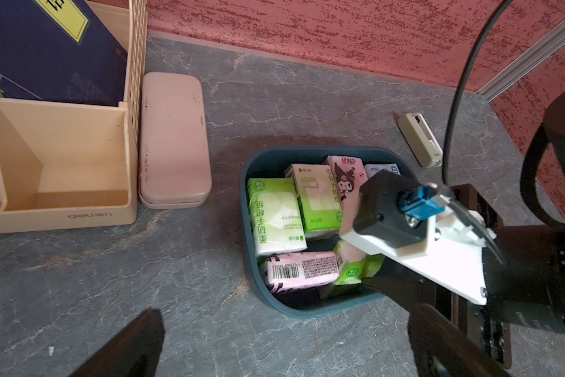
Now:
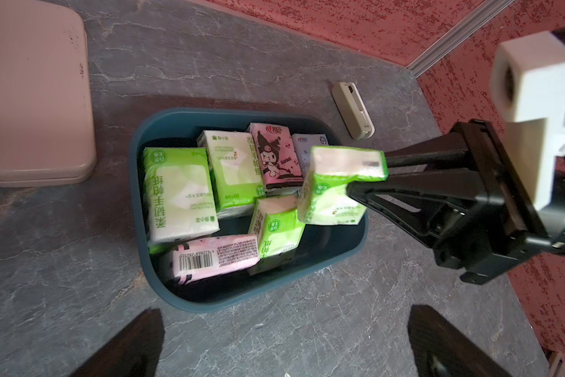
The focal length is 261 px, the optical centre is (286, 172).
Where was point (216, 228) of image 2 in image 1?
[304, 246]
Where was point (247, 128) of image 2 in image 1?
[325, 161]
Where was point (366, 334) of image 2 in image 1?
hidden
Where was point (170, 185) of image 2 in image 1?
[269, 209]
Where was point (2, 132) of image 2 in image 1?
[155, 169]
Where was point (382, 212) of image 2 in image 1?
moved
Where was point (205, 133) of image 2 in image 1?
[293, 166]
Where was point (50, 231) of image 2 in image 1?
[180, 243]
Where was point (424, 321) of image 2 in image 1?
on the gripper
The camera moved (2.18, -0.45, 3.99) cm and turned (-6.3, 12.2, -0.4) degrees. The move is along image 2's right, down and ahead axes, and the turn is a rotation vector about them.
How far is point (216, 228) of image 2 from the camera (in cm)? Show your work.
Match in image 1: (304, 246)
Lens distortion: small
Corrected for the turn = (304, 246) rotated by (6.3, -12.2, 0.4) degrees = (248, 216)
Disparity in x = 248 − 216 = 32 px
Pixels from centre = 248 − 286 = -38 px
Depth = (focal length × move right − pixels from centre × move ahead) ÷ disparity = (261 × 2.18 − (-38) × 3.99) ÷ 32 = (568.98 − (-151.62)) ÷ 32 = 720.6 ÷ 32 = 22.5 cm
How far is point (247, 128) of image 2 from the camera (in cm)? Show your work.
Match in image 1: (325, 161)
Lens distortion: small
Corrected for the turn = (325, 161) rotated by (6.3, -12.2, 0.4) degrees = (269, 132)
Disparity in x = 269 − 247 = 22 px
Pixels from centre = 269 − 286 = -17 px
Depth = (focal length × move right − pixels from centre × move ahead) ÷ disparity = (261 × 2.18 − (-17) × 3.99) ÷ 22 = (568.98 − (-67.83)) ÷ 22 = 636.81 ÷ 22 = 28.9 cm
